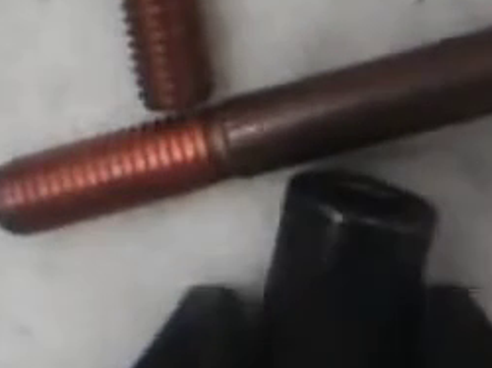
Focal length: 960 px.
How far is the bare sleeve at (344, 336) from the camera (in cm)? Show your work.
Physical size ≈ 1.8 cm
Endpoints: (258, 322), (413, 349)
Size in pixels = sqrt((413 - 258)^2 + (349 - 322)^2) = 157 px
Depth = focal length * physical size / size in pixels = 960 * 1.8 / 157 = 11.0 cm
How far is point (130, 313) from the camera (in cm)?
12.2
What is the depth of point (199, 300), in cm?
11.0
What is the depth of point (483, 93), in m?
0.106
